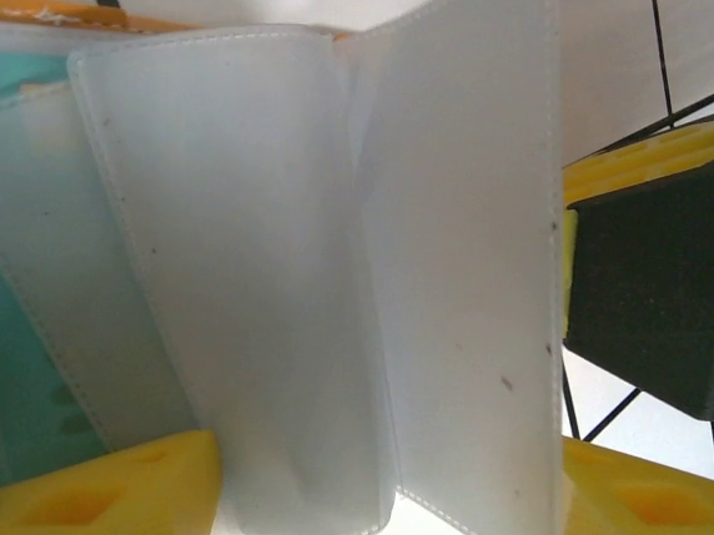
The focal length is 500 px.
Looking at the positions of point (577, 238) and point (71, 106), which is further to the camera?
point (577, 238)

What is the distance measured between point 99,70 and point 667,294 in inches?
4.57

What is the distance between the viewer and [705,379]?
0.331 ft

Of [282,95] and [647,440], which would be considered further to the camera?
[647,440]

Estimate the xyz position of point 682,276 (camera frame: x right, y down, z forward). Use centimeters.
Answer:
(6.6, 0.2, 9.8)

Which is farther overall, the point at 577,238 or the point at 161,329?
the point at 577,238

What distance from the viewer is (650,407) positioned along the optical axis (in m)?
0.21

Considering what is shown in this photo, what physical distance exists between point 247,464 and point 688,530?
0.07m

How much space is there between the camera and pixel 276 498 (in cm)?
9.7

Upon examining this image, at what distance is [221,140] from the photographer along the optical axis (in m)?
0.08

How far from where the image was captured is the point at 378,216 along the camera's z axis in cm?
9.1

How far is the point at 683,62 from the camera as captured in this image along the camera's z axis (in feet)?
0.69

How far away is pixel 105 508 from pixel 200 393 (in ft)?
0.09

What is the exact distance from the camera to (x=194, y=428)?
0.10 metres

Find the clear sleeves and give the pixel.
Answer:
(291, 286)

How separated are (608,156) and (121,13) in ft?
0.43

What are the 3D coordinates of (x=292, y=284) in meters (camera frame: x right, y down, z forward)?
(-0.012, 0.003, 0.089)

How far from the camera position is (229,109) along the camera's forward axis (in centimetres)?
8.4
